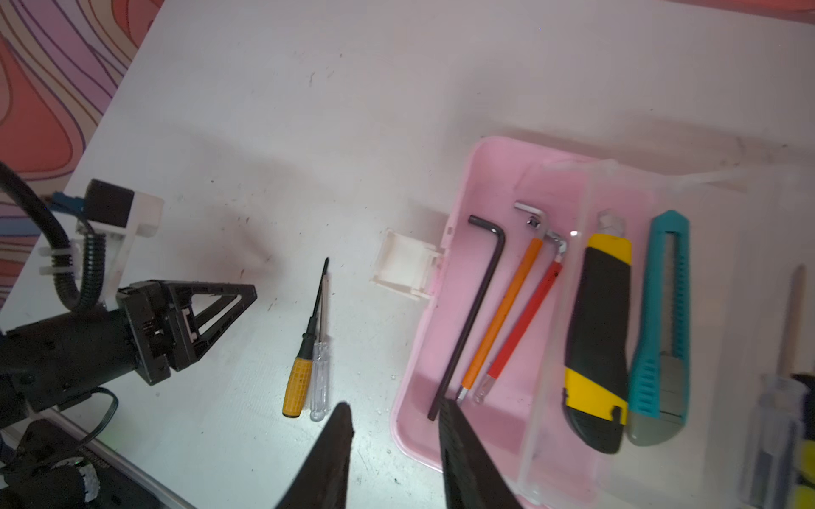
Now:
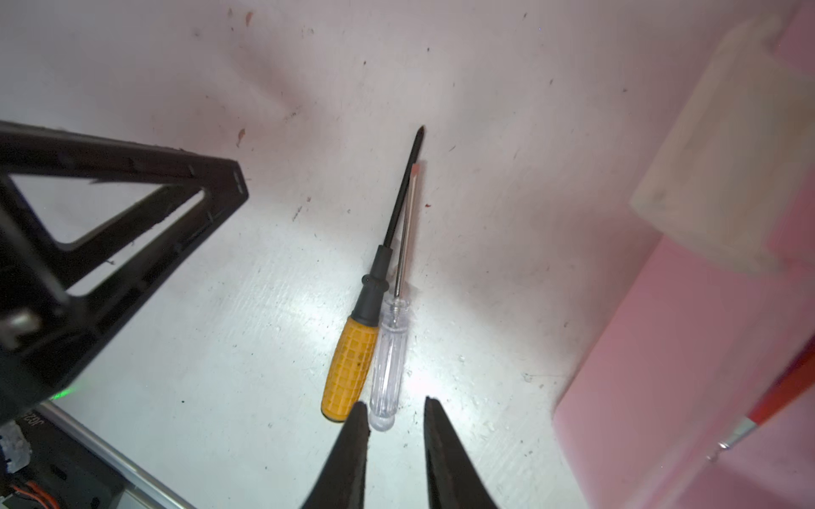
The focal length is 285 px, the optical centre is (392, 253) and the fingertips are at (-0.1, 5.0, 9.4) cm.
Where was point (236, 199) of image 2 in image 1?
[252, 299]
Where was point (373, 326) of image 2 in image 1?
[308, 359]
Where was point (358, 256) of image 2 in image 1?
[301, 324]
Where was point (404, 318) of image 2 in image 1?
[325, 353]
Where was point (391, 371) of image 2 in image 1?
[321, 386]
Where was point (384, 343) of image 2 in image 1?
[316, 369]
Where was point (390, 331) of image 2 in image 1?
[318, 361]
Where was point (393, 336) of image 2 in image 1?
[320, 364]
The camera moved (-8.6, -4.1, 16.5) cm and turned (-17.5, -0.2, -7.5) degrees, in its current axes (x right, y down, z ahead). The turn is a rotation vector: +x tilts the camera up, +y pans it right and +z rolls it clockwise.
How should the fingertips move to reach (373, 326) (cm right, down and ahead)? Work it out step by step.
In image 1: (308, 359)
Lens distortion: small, but non-square pixels can throw off triangulation
Depth ~ 15.9 cm
Right of the camera ~ -1.0 cm
Down from the camera ~ 3.8 cm
From the fingertips = (right, down, depth) - fingertips = (-1.0, 3.8, 15.9) - (-0.1, 5.0, 9.4) = (-0.9, -1.2, 6.5) cm
Is that point where the fingertips would close? no
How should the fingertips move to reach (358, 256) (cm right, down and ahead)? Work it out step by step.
In image 1: (301, 324)
Lens distortion: small
Without the rotation = (301, 324) rotated by (17.5, 0.2, 7.5) degrees = (301, 224)
Shift in x = 301 - 358 = -57 px
Pixels from centre = 301 - 392 = -91 px
Depth = (focal length * move right - pixels from centre * move ahead) / shift = (285 * (-8.6) - (-91) * 16.5) / (-57) = (-2451 - (-1501.5)) / (-57) = -949.5 / (-57) = 16.7 cm
Right of the camera = (x - centre x) * depth / focal length = (358 - 392) * 16.7 / 285 = -2.0 cm
Down from the camera = (y - centre y) * depth / focal length = (256 - 253) * 16.7 / 285 = 0.2 cm
From the fingertips = (right, down, depth) - fingertips = (-2.0, 0.2, 16.7) - (-0.1, 5.0, 9.4) = (-1.9, -4.8, 7.3) cm
Is that point where the fingertips would close? no
